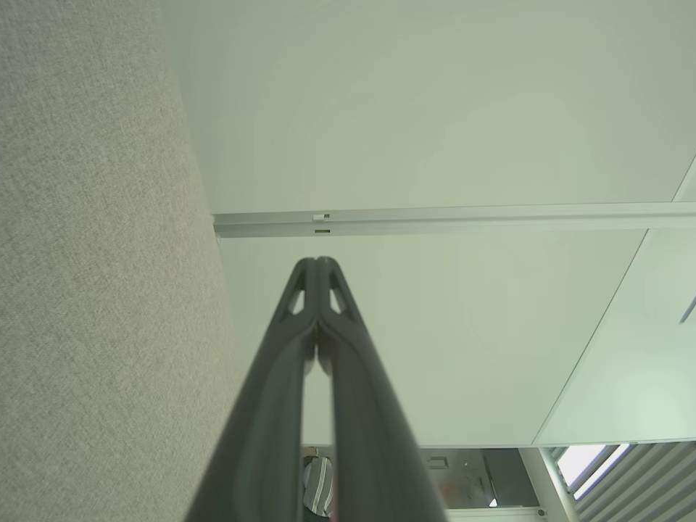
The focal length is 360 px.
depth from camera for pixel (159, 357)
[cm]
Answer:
around 25.4 centimeters
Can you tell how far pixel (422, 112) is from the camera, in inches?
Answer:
around 24.2 inches
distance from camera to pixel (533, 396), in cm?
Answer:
around 111.6 centimeters
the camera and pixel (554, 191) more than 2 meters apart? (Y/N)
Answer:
N
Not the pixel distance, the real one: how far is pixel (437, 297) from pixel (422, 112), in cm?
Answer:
around 45.0 centimeters
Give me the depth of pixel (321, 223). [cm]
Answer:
around 76.4 centimeters
